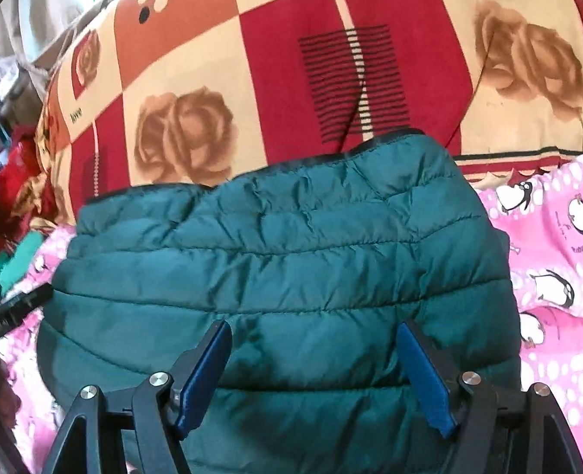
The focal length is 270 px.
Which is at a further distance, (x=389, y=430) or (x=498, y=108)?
(x=498, y=108)

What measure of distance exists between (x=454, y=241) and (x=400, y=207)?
0.046 metres

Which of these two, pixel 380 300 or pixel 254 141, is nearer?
pixel 380 300

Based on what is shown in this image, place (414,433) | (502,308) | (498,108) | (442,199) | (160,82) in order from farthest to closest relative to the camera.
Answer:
1. (160,82)
2. (498,108)
3. (442,199)
4. (502,308)
5. (414,433)

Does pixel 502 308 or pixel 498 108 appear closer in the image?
pixel 502 308

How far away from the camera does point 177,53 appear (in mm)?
302

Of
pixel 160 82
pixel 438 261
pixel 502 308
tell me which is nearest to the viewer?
pixel 502 308

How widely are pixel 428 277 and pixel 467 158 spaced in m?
0.197

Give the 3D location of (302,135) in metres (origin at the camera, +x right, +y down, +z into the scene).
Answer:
(0.011, -0.117, 0.294)

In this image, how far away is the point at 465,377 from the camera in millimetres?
63

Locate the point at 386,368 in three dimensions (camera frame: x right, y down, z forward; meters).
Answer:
(0.043, 0.060, 0.106)

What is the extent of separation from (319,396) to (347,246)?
90 mm

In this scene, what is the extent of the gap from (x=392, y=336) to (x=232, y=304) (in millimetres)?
86

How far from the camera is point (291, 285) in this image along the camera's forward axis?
0.145 meters

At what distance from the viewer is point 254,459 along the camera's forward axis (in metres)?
0.088

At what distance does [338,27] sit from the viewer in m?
0.242

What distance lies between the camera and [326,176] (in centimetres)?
20.7

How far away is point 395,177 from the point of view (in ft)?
0.610

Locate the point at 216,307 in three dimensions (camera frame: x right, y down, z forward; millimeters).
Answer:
(-42, 38, 141)

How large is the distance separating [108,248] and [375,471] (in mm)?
249

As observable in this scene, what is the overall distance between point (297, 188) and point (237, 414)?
16.2cm

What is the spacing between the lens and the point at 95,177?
0.441 m

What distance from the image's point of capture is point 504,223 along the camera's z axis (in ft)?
0.691
